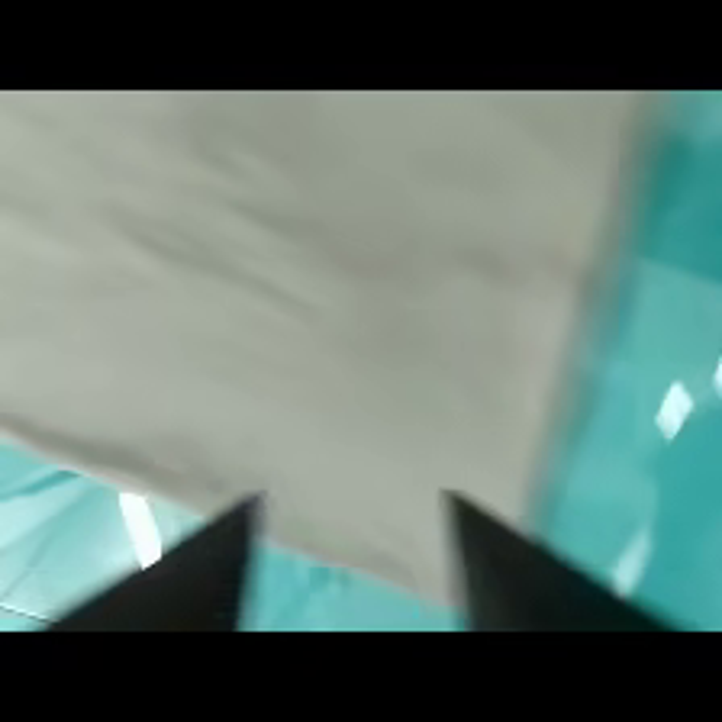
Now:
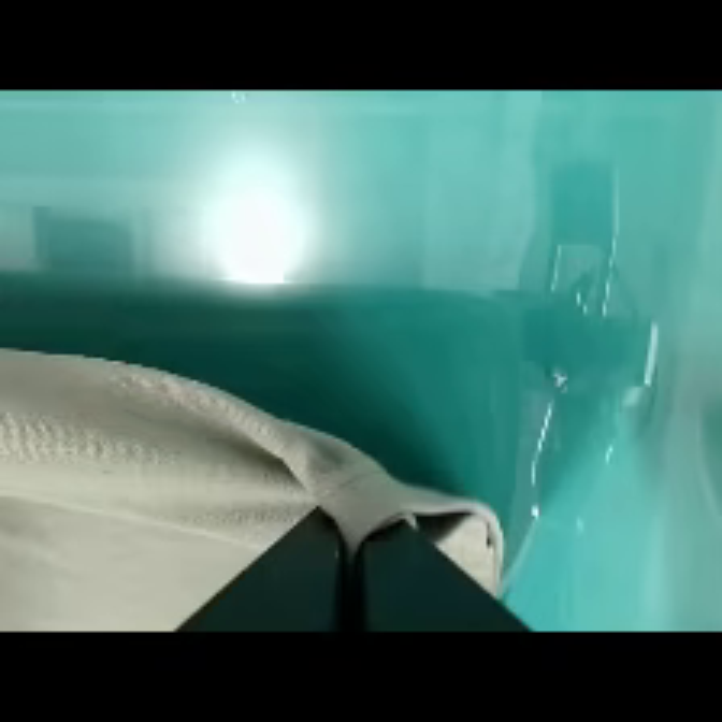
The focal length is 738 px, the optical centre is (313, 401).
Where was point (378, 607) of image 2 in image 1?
on the gripper
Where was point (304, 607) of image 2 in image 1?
on the gripper
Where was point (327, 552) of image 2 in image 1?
on the gripper
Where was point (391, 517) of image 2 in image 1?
on the gripper
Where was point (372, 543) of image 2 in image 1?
on the gripper
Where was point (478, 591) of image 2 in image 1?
on the gripper
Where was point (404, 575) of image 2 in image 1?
on the gripper
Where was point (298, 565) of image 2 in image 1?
on the gripper
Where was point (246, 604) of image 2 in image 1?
on the gripper
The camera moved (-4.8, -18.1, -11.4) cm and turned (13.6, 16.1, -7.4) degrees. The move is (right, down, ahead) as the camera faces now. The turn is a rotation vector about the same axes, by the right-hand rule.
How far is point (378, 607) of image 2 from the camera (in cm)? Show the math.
In image 1: it moves with the camera, so can't triangulate
Depth ≈ 11.4 cm
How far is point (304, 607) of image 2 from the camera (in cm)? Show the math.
In image 1: it moves with the camera, so can't triangulate
Depth ≈ 11.0 cm
